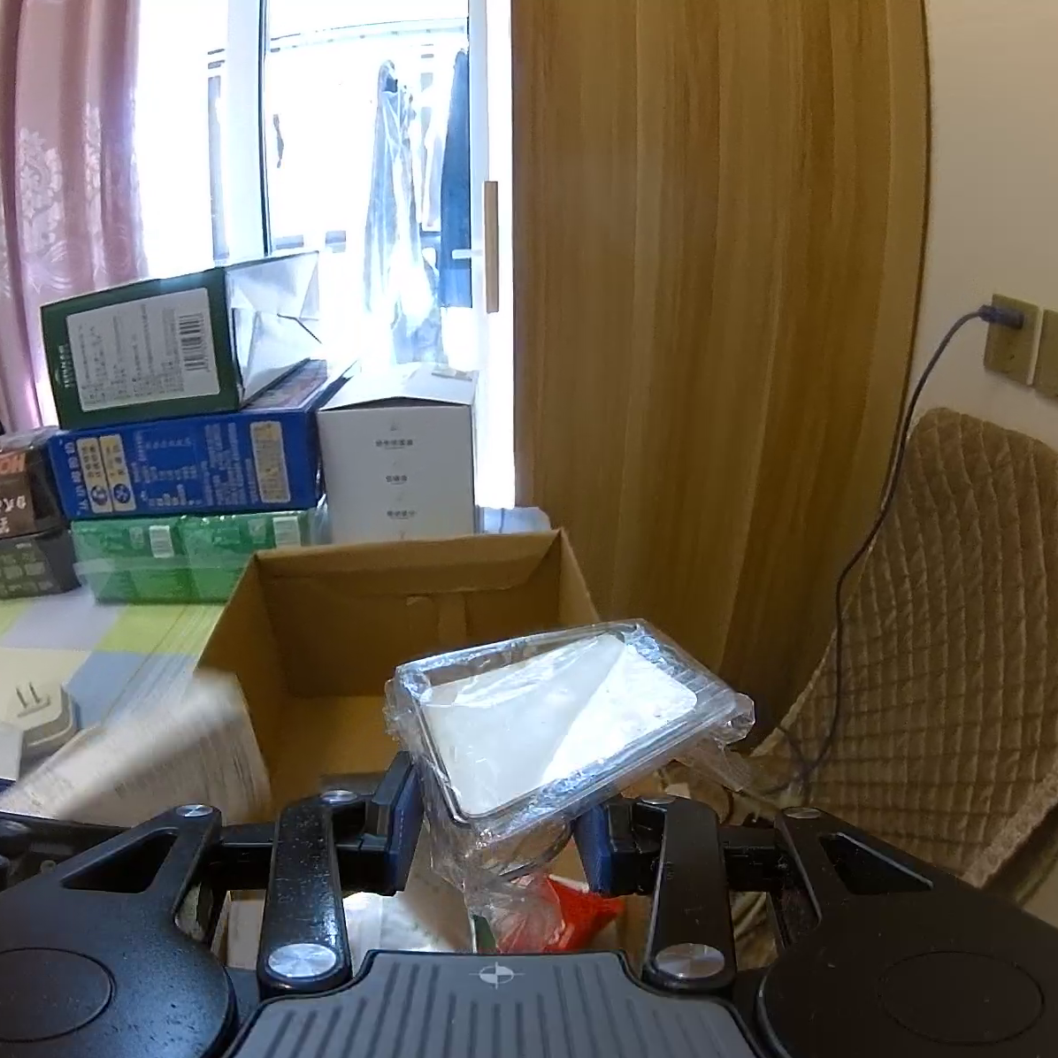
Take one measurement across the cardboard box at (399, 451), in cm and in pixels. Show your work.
Physical size ≈ 12.8 cm
Edge pixels: (323, 456), (473, 448)
Size in the image = sqrt((473 - 323)^2 + (456 - 448)^2) = 150 px
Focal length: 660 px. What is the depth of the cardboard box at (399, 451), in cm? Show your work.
Distance from the camera = focal length * physical size / size in the image = 660 * 12.8 / 150 = 56.3 cm
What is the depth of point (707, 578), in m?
0.825
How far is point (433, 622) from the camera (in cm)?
45.4
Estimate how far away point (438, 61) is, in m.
1.546
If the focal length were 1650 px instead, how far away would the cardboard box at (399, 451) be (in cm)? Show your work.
Distance from the camera = focal length * physical size / size in the image = 1650 * 12.8 / 150 = 140.8 cm
